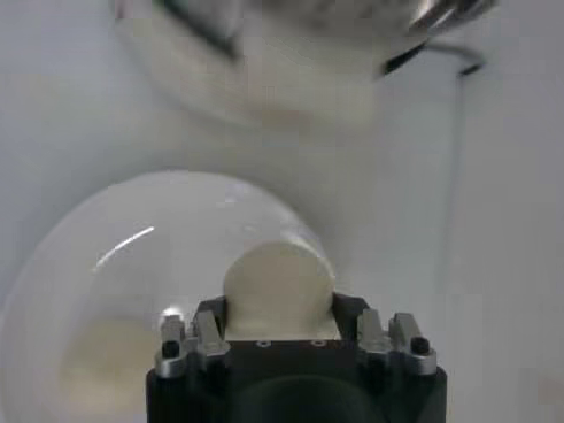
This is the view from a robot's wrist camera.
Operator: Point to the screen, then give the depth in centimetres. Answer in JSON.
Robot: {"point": null, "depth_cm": null}
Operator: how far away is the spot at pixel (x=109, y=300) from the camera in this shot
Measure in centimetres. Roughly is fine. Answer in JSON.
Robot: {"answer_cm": 33}
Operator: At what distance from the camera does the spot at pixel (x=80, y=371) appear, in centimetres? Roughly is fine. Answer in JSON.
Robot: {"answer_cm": 32}
